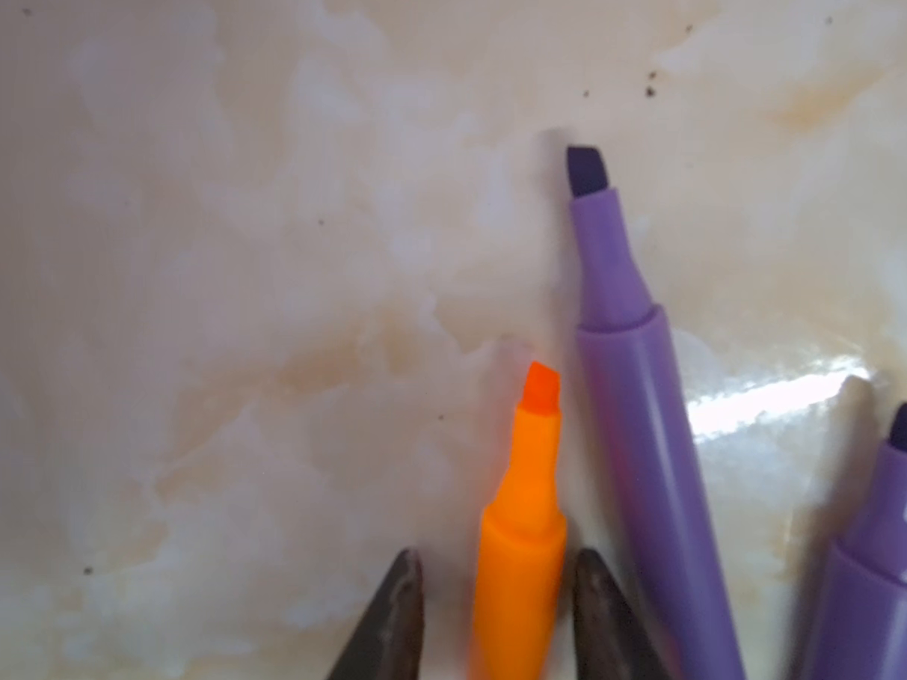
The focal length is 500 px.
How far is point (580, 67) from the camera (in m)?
0.081
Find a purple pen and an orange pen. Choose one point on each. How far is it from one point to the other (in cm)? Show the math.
Purple pen: pixel (626, 341), depth ≈ 7.7 cm
Orange pen: pixel (521, 528), depth ≈ 8.3 cm
Offset in the image plane ≈ 3.3 cm
Depth offset = 8.3 - 7.7 = 0.6 cm
Distance = sqrt(offset in the image plane^2 + depth offset^2) = sqrt(3.3^2 + 0.6^2) = 3.4 cm
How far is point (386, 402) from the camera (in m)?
0.091
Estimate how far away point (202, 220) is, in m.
0.086
